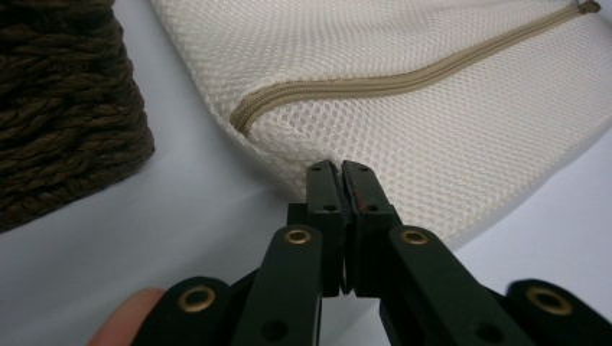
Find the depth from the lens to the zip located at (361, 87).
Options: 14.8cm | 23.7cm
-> 14.8cm
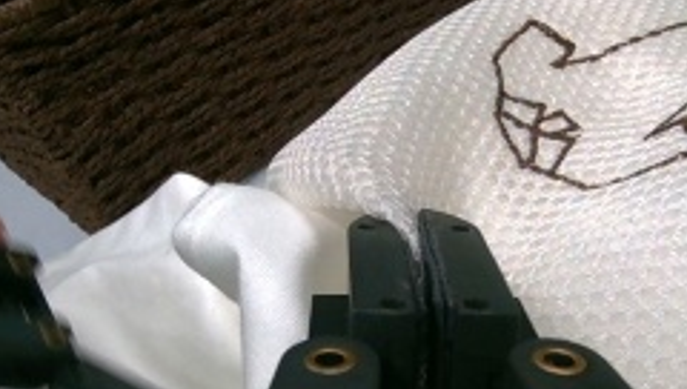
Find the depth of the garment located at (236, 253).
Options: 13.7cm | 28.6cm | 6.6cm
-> 13.7cm
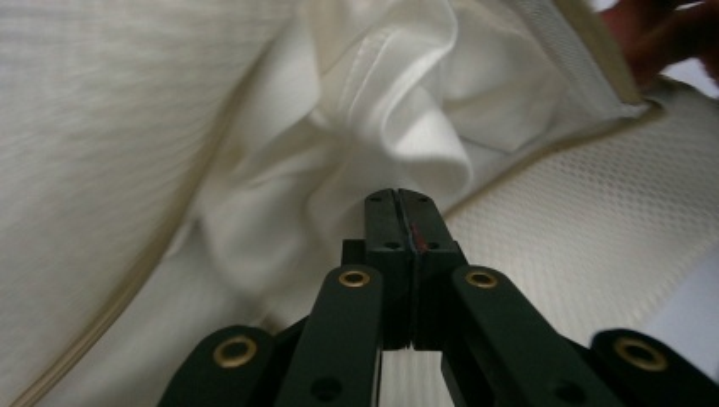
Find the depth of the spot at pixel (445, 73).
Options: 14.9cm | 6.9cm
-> 14.9cm
